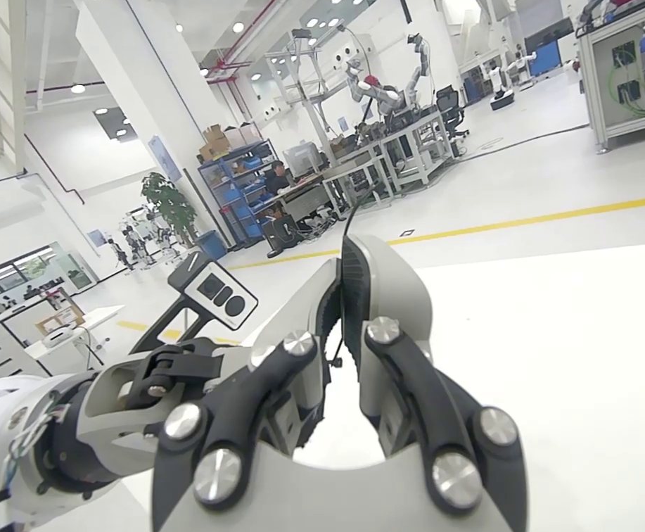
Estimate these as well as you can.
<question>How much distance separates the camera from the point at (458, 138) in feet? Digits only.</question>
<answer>14.9</answer>
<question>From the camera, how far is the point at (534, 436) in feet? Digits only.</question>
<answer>1.0</answer>
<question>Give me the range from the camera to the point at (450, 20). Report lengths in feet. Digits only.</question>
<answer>16.9</answer>
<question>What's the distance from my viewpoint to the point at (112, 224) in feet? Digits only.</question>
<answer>21.1</answer>
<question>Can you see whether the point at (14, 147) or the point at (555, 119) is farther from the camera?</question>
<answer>point at (14, 147)</answer>
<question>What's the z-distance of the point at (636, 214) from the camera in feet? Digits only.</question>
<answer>5.1</answer>
